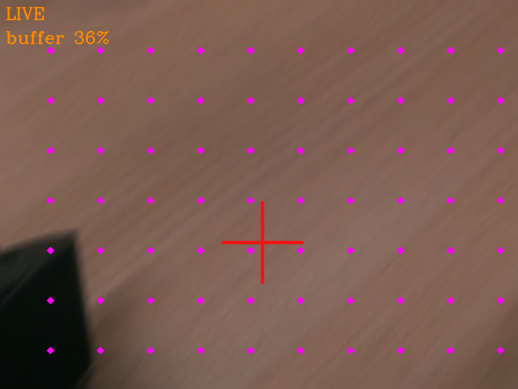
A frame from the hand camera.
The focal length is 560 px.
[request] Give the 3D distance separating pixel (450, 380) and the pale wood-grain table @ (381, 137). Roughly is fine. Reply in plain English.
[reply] Just about 5 cm.
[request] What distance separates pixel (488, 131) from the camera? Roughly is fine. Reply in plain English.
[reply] 12 cm, roughly.
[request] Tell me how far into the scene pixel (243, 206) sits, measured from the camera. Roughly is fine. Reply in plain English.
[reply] The depth is 11 cm.
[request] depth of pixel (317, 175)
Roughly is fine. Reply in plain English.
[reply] Looks like 12 cm.
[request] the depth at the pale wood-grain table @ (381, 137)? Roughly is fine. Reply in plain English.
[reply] Its depth is about 12 cm.
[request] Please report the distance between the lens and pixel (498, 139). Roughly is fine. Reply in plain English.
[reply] Approximately 12 cm.
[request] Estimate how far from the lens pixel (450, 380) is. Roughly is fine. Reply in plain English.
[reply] The camera is 10 cm from pixel (450, 380).
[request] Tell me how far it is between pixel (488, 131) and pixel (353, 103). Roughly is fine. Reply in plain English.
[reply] My estimate is 3 cm.
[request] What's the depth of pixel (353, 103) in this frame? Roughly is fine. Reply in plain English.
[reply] That's 12 cm.
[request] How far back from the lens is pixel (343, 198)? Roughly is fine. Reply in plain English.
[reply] Roughly 11 cm from the viewpoint.
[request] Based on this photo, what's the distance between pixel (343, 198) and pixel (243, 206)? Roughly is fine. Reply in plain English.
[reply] Looks like 2 cm.
